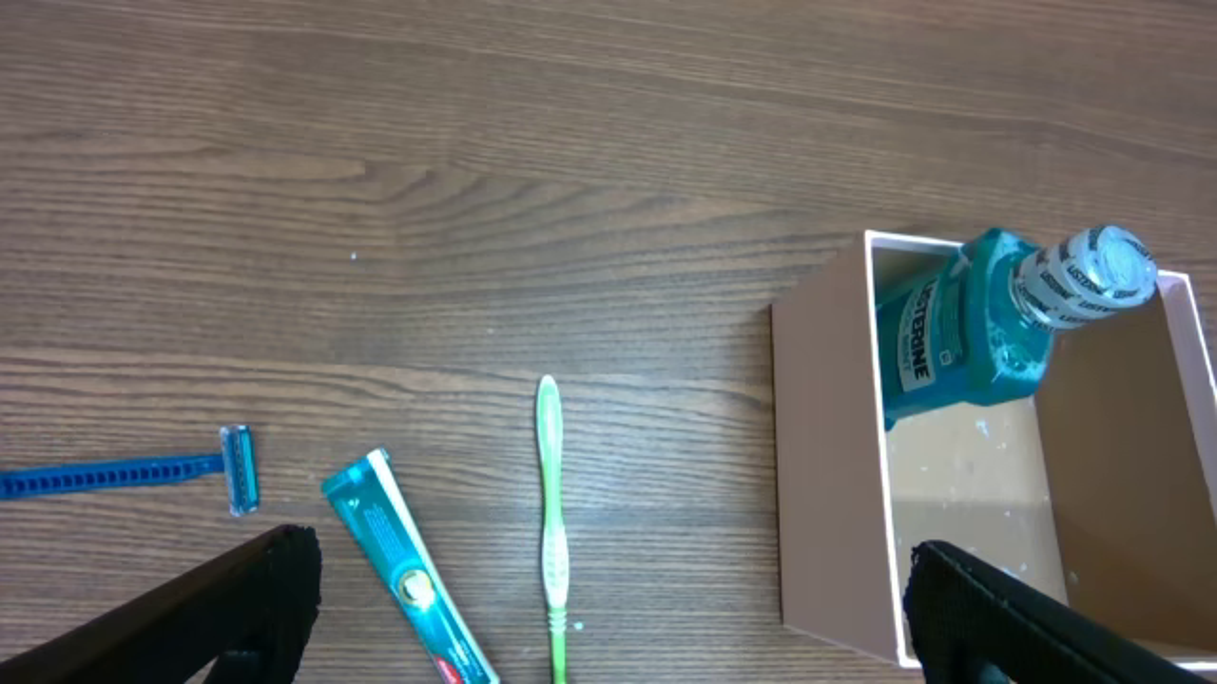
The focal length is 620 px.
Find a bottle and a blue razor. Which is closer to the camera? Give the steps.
Bottle: at (970, 322), depth ≈ 25.5 cm
Blue razor: at (162, 468), depth ≈ 29.1 cm
Compare the depths: 25.5 < 29.1
Answer: bottle
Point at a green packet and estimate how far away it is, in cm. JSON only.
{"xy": [362, 491], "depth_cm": 30.2}
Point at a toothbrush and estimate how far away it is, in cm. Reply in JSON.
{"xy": [556, 557], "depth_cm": 30.9}
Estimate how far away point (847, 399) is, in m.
0.286
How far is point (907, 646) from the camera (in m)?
0.240
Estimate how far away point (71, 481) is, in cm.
28.4
